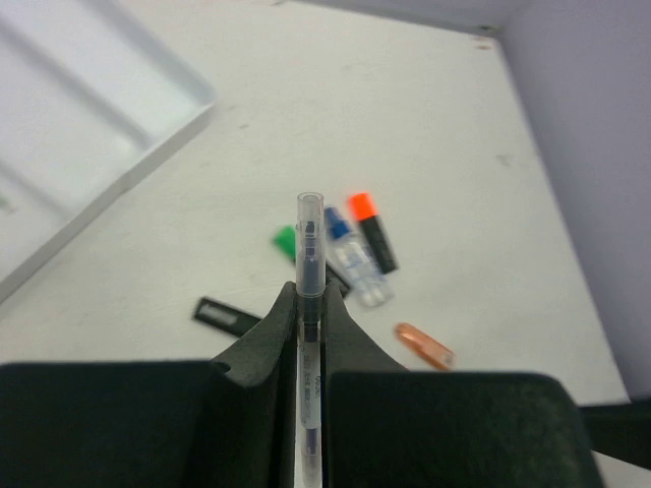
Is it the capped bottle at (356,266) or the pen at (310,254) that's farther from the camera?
capped bottle
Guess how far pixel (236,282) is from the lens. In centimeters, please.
41.8
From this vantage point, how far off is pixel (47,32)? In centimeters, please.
40.7
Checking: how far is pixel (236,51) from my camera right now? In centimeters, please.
50.5
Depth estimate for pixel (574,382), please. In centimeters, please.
58.1
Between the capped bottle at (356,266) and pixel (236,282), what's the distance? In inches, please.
5.4
